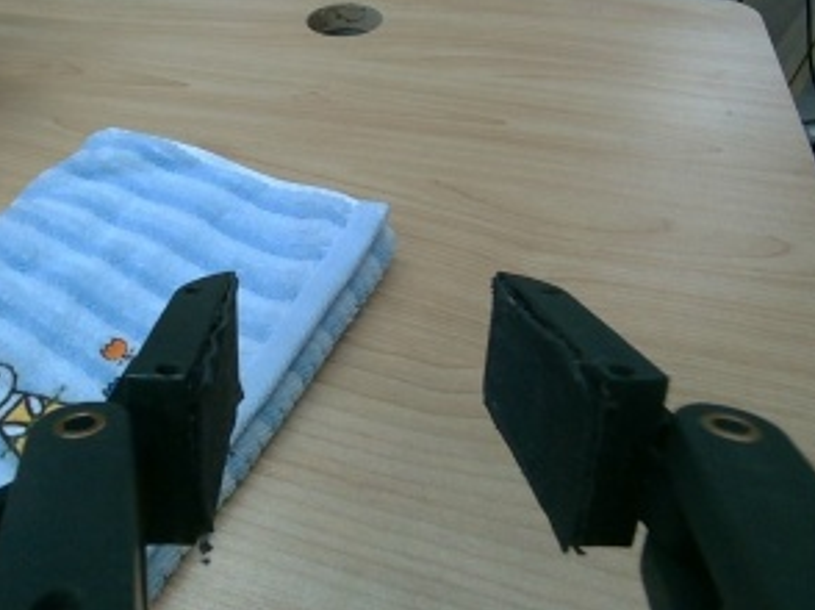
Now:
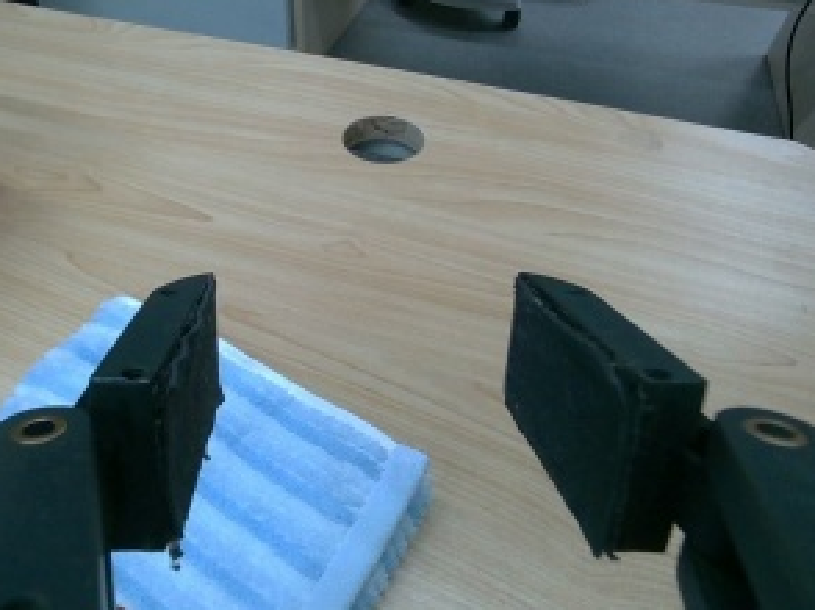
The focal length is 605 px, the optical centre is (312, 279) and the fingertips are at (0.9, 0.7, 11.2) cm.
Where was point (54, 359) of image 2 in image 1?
[45, 177]
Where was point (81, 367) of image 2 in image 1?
[73, 179]
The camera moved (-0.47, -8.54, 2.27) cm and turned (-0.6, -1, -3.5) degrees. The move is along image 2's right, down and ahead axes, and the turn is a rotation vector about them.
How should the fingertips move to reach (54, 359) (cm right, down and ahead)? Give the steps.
Same point in image 1: (45, 177)
Lens distortion: small
With the camera's turn undone = (45, 177) rotated by (0.6, 1, 3.5) degrees = (64, 156)
Parallax in y = 156 - 359 = -203 px
Pixels from centre = 156 - 279 = -123 px
Depth = (focal length × move down - pixels from centre × move ahead) / parallax = (605 × (-8.54) - (-123) × 2.27) / (-203) = (-5166.7 - (-279.21)) / (-203) = -4887.49 / (-203) = 24.1 cm
Right of the camera = (x - centre x) × depth / focal length = (54 - 312) × 24.1 / 605 = -10.3 cm
Down from the camera = (y - centre y) × depth / focal length = (359 - 279) × 24.1 / 605 = 3.2 cm
Offset = (right, down, depth) - fingertips = (-10.3, 3.2, 24.1) - (0.9, 0.7, 11.2) = (-11.2, 2.5, 12.9) cm
If I closed now, would that point be between the fingertips? no
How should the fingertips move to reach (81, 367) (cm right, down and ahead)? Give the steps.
Same point in image 1: (73, 179)
Lens distortion: small
With the camera's turn undone = (73, 179) rotated by (0.6, 1, 3.5) degrees = (91, 159)
Parallax in y = 159 - 367 = -208 px
Pixels from centre = 159 - 279 = -120 px
Depth = (focal length × move down - pixels from centre × move ahead) / parallax = (605 × (-8.54) - (-120) × 2.27) / (-208) = (-5166.7 - (-272.4)) / (-208) = -4894.3 / (-208) = 23.5 cm
Right of the camera = (x - centre x) × depth / focal length = (81 - 312) × 23.5 / 605 = -9.0 cm
Down from the camera = (y - centre y) × depth / focal length = (367 - 279) × 23.5 / 605 = 3.4 cm
Offset = (right, down, depth) - fingertips = (-9.0, 3.4, 23.5) - (0.9, 0.7, 11.2) = (-9.9, 2.7, 12.3) cm
If I closed now, would that point be between the fingertips? no
